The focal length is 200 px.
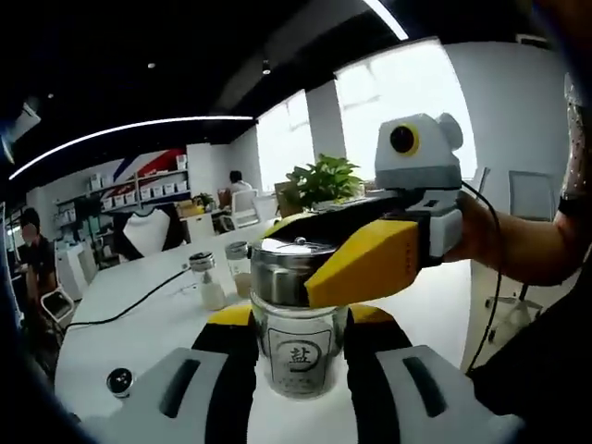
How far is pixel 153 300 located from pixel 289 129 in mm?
3652

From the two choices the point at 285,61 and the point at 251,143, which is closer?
the point at 285,61

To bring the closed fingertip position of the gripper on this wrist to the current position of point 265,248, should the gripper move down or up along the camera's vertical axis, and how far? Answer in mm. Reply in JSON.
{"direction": "up", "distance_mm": 39}

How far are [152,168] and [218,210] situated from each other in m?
3.010

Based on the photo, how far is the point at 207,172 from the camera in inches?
189.81

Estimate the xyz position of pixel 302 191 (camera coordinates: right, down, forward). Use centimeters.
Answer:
(0.4, -15.3, 101.4)

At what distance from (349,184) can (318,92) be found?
8.431ft

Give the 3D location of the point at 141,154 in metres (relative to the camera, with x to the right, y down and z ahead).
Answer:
(-4.274, -1.730, 3.614)

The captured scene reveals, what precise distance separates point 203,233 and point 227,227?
0.377m

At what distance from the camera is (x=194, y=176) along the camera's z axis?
456.2cm

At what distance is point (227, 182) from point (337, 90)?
3995 mm

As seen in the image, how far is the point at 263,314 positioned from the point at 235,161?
5752mm

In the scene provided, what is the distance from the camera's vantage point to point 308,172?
3.154ft

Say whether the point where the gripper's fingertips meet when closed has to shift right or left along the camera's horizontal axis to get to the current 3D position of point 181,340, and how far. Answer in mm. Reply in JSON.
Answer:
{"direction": "left", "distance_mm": 222}

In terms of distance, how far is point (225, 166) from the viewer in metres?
5.211

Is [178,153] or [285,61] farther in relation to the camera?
[178,153]

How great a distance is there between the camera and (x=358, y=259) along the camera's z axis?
0.181 ft

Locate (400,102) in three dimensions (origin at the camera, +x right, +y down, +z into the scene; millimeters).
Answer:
(1227, -1479, 1884)

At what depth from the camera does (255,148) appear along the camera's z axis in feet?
14.433

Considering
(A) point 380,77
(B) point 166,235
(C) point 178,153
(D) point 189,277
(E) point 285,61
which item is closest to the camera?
(D) point 189,277

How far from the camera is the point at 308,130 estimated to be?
3116mm

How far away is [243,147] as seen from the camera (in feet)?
15.645

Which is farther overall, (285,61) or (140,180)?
(140,180)

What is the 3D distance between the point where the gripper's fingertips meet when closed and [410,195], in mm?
115

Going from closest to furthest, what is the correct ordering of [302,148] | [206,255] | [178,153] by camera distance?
[206,255] → [302,148] → [178,153]

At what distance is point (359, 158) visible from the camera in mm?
2568

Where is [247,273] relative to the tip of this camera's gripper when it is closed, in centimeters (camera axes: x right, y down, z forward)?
(-11.9, 6.8, 28.5)
